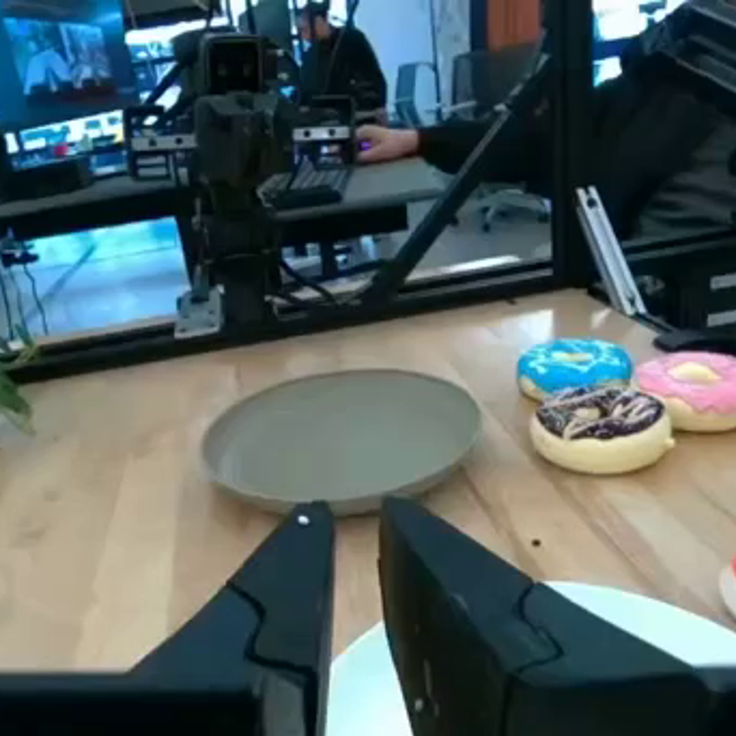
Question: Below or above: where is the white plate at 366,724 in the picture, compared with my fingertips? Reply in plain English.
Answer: The white plate at 366,724 appears below the fingertips in the picture.

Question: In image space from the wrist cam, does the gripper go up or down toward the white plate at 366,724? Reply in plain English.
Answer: Seen from the hand camera, aiming at the white plate at 366,724 calls for a shift down.

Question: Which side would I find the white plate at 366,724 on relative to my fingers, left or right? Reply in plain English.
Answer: To center on the white plate at 366,724, the arm must translate right.

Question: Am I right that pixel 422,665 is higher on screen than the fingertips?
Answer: No.

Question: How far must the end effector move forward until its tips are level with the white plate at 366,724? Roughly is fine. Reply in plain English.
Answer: In the gripper's forward direction, the gap from the tips to the white plate at 366,724 measures 12 centimetres.

